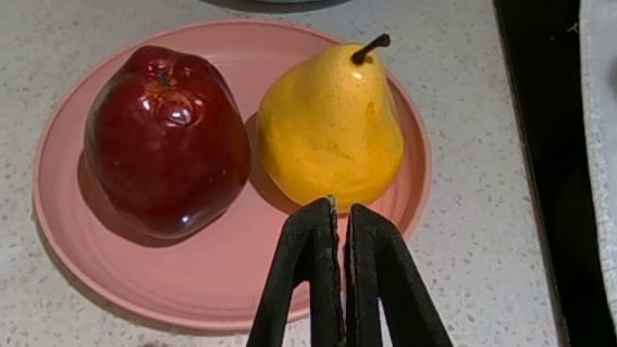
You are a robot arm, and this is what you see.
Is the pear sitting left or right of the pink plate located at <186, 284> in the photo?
Right.
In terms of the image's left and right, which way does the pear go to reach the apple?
Left.
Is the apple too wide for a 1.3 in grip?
Yes.
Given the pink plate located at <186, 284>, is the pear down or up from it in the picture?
Up.
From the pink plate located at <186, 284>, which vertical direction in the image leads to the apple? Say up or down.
Up.
